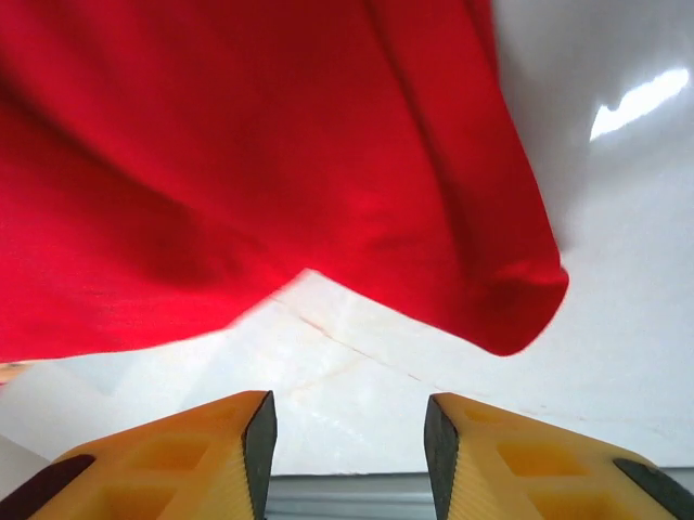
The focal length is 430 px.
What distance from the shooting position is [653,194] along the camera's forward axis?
91 mm

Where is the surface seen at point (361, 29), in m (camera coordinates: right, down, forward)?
(0.003, -0.045, 0.083)

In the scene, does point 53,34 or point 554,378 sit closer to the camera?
point 53,34

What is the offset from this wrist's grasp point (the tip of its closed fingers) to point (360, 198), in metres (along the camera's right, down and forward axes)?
(0.003, -0.049, 0.015)

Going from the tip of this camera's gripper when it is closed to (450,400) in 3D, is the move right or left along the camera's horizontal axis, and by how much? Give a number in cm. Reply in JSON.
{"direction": "right", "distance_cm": 2.0}

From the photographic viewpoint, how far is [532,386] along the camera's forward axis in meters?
0.15

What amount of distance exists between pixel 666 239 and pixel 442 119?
59 millimetres

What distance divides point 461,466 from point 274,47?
0.09 meters

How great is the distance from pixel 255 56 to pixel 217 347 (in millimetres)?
142

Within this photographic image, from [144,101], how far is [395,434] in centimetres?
17.8

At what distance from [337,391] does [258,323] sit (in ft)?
0.17

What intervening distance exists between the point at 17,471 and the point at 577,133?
829mm

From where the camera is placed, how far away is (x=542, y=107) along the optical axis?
85 mm

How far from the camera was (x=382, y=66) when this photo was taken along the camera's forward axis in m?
0.09

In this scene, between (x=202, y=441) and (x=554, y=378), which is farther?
(x=554, y=378)

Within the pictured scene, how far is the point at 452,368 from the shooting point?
0.510 feet

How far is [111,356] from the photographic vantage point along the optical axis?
249 millimetres

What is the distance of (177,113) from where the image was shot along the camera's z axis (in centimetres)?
10.7

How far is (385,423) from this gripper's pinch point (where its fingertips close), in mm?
119

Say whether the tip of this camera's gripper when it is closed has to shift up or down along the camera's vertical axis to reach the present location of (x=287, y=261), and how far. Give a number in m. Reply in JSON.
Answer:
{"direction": "up", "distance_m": 0.033}

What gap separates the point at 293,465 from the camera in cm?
28.9

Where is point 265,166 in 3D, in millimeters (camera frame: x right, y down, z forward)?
(-21, -24, 110)

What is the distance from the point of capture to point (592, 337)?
0.409 feet

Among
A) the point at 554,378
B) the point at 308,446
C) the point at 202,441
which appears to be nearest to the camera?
the point at 202,441

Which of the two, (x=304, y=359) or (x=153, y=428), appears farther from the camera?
(x=304, y=359)

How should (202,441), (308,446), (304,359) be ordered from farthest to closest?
(308,446), (304,359), (202,441)

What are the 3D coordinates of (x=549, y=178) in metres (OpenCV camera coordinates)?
(0.046, -0.018, 0.095)
